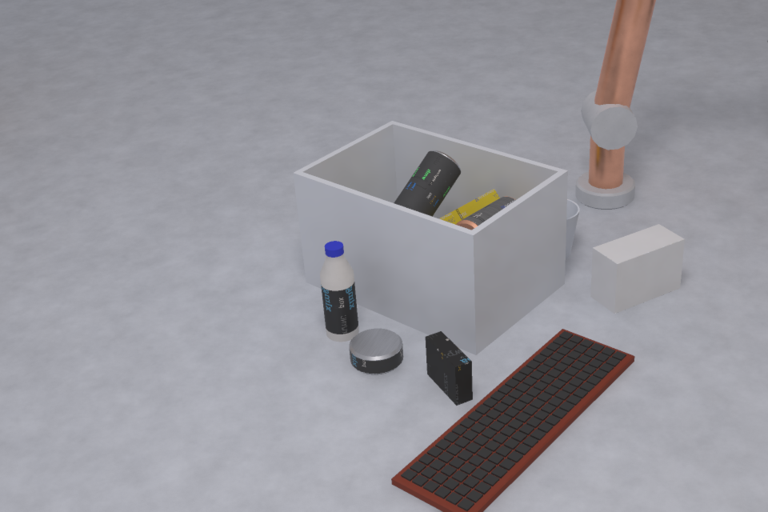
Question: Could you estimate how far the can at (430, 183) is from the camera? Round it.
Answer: around 6 ft

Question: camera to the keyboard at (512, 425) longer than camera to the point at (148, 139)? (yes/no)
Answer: no

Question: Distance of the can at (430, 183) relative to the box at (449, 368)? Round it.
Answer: around 1 ft

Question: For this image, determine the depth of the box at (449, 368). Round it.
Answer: around 5 ft

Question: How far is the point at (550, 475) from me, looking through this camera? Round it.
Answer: around 5 ft

